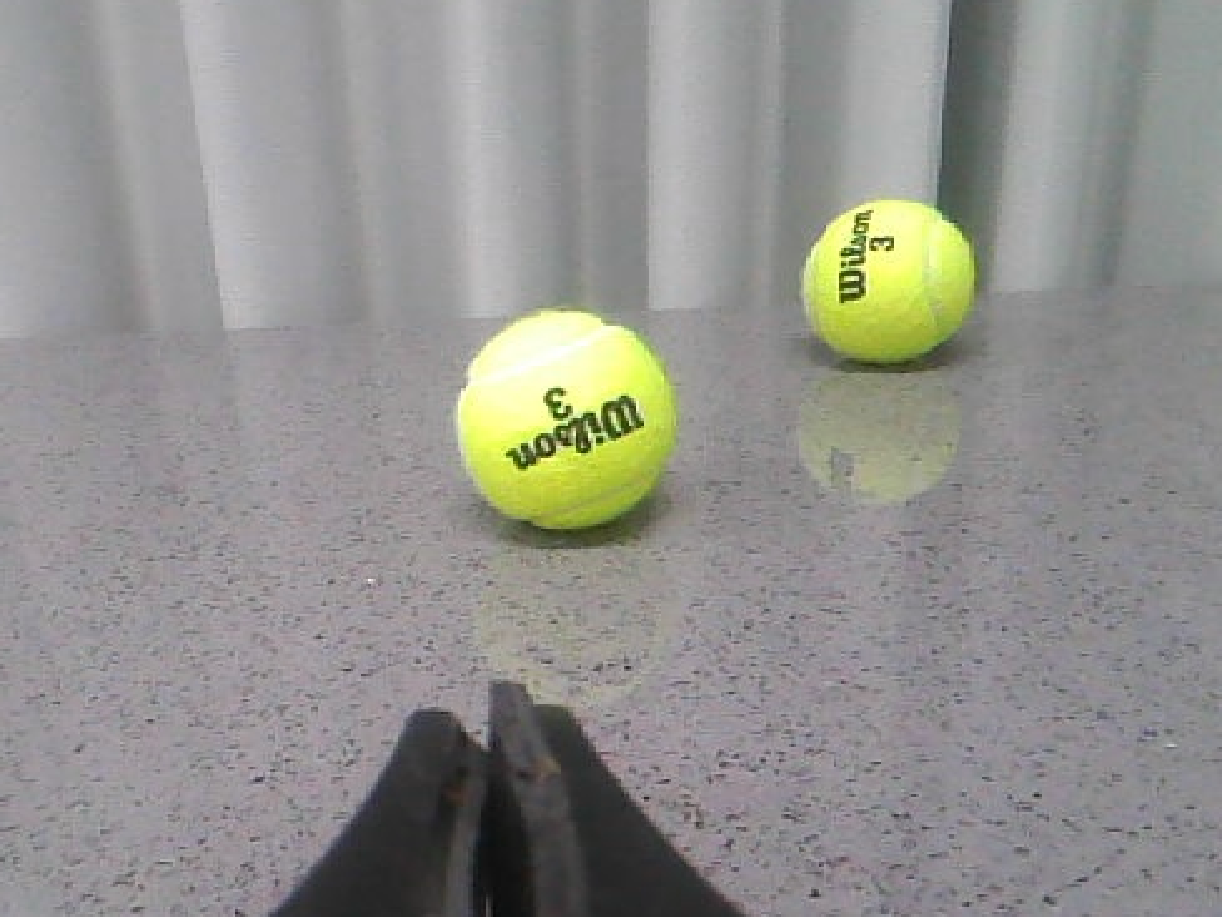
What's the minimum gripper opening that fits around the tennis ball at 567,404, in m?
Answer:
0.066 m.
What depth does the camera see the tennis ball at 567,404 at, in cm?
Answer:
35.7 cm.
